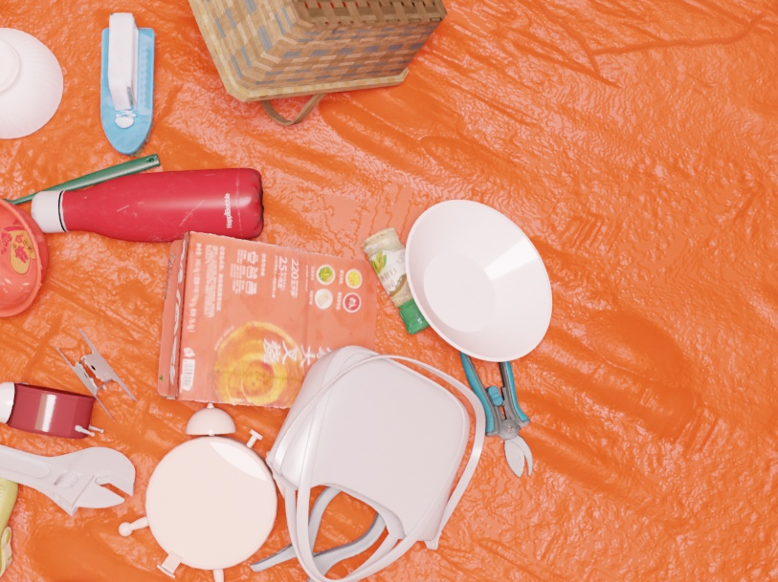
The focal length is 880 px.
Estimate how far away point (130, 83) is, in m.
0.889
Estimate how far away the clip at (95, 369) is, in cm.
90.8
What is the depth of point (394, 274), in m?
0.890
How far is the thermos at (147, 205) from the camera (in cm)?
90.6
